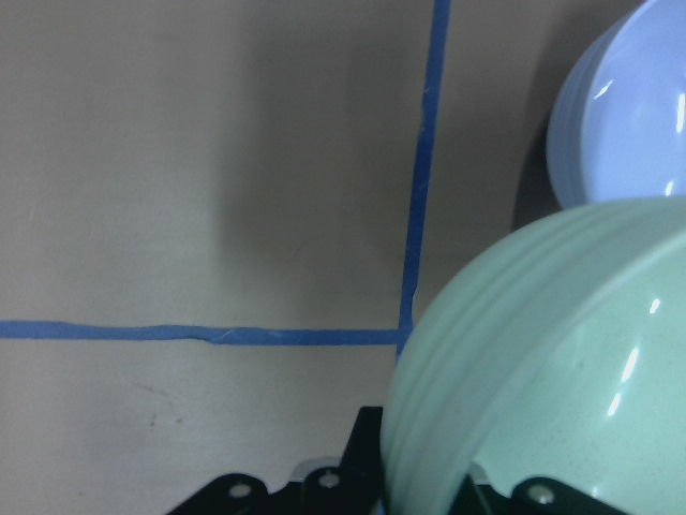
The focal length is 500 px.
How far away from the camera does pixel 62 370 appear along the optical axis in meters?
0.272

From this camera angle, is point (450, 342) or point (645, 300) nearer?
point (450, 342)

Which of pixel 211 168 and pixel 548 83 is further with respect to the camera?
pixel 548 83

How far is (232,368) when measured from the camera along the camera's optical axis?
293 mm

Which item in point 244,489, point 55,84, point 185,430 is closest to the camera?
point 244,489

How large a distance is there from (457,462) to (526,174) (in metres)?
0.248

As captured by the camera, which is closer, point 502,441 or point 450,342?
point 450,342

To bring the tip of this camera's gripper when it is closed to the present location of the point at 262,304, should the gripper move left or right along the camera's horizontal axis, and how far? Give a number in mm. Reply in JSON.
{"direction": "left", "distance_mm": 61}

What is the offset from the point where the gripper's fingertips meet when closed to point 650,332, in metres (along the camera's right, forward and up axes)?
(0.088, 0.003, 0.034)

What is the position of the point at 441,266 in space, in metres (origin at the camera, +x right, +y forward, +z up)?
(0.059, 0.308, -0.004)

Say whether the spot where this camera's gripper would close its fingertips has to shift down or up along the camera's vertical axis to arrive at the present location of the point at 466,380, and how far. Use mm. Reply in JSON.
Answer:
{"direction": "up", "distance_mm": 33}

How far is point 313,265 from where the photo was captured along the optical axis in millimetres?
292

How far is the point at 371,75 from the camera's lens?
27.9 centimetres

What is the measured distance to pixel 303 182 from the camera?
282 millimetres

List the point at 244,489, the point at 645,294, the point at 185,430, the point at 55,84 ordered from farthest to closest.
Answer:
the point at 185,430 → the point at 55,84 → the point at 645,294 → the point at 244,489

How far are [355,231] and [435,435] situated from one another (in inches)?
7.80

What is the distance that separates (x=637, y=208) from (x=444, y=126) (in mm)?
193

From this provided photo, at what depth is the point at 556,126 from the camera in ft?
0.874

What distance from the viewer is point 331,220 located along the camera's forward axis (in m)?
0.289

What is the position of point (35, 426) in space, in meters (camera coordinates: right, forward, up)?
(-0.172, 0.274, -0.092)

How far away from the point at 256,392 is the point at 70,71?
0.199 m

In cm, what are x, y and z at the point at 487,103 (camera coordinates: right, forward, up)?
(8.4, 29.5, 9.2)

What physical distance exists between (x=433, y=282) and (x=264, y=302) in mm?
105

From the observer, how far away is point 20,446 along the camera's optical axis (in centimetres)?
27.5

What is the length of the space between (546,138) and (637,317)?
173mm

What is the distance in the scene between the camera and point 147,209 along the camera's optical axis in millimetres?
267

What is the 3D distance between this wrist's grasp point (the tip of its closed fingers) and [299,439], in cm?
16.4
